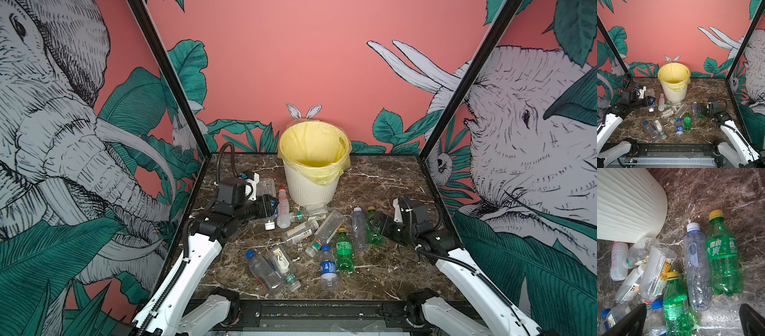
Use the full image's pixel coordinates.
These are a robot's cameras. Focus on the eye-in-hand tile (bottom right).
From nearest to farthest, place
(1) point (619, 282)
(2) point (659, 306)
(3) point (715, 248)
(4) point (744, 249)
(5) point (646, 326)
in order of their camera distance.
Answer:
(3) point (715, 248) → (4) point (744, 249) → (2) point (659, 306) → (5) point (646, 326) → (1) point (619, 282)

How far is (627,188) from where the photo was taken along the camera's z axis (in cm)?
21.7

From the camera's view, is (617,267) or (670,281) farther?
(617,267)

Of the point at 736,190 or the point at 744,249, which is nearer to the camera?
the point at 744,249

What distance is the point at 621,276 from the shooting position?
362 mm

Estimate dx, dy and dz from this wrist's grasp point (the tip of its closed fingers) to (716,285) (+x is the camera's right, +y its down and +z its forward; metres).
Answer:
(0.054, 0.006, 0.075)

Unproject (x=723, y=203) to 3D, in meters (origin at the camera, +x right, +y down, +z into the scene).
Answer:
(0.108, -0.114, 0.229)

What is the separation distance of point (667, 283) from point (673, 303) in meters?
0.09

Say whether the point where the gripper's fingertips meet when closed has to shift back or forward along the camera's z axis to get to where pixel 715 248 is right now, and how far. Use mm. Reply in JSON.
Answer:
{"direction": "forward", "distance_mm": 77}

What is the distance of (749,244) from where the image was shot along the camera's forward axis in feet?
0.62

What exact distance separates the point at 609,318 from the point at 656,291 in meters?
0.22

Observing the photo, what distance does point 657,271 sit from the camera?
244 millimetres

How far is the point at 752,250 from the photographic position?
0.18 m

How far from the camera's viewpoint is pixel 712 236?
7.22 inches

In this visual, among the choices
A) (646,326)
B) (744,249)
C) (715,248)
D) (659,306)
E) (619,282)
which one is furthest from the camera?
(619,282)

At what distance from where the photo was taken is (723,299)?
8.21 inches

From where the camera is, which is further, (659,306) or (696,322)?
(659,306)

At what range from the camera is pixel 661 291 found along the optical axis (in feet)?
0.91

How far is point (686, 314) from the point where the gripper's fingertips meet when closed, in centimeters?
15.1

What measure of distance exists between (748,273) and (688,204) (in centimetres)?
23.5

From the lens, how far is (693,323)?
0.794 feet

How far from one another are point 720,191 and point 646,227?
0.726ft

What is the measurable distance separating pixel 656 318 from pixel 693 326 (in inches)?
4.11

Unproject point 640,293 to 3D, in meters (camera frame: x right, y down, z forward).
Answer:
(-0.110, 0.105, 0.271)

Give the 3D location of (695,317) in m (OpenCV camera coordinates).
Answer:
(0.039, 0.161, 0.241)

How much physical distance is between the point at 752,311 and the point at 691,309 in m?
0.20

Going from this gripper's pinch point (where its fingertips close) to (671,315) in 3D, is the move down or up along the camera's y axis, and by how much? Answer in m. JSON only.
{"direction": "down", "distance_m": 0.080}
